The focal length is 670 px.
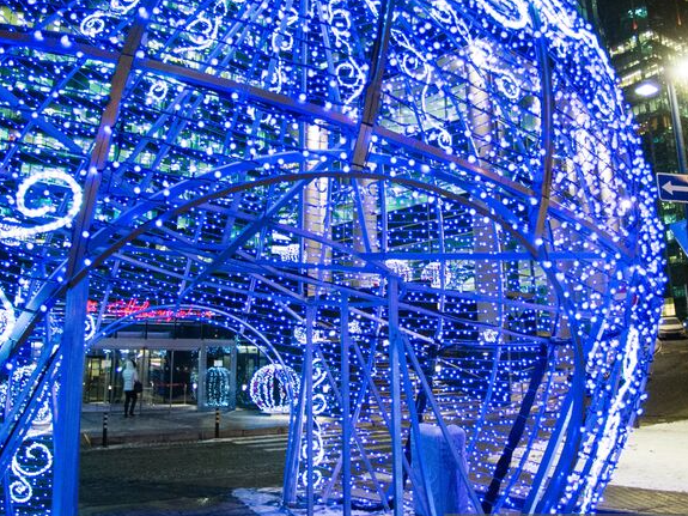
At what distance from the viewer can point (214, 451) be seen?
15.1 metres

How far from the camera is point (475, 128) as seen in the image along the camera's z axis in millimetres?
6065

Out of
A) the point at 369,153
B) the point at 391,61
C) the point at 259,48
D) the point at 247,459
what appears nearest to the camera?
the point at 369,153

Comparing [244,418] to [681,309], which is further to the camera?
[681,309]

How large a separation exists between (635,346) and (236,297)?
5.54m

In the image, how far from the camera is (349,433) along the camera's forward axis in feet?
23.2

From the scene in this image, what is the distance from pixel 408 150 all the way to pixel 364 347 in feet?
18.2

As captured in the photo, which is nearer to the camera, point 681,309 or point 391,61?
point 391,61

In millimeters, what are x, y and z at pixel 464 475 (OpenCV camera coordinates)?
(875, 1522, 4864)

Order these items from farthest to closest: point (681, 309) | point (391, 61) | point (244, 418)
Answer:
1. point (681, 309)
2. point (244, 418)
3. point (391, 61)

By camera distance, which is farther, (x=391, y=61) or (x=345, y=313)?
(x=345, y=313)

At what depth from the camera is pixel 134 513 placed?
882cm

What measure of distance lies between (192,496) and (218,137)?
5.98m

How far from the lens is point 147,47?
14.9 ft

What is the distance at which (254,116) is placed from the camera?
5.03 meters

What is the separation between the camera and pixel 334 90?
3.94 m

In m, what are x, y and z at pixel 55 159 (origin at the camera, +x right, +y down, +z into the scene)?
(-2.53, -0.89, 6.08)

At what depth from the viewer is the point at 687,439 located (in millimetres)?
13299

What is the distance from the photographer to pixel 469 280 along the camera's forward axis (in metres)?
9.84

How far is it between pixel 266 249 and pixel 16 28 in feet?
19.1

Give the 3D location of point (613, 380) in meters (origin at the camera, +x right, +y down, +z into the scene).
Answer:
(1.75, 0.77, 4.31)

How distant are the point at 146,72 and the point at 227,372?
26673mm

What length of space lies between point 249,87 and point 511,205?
175 cm
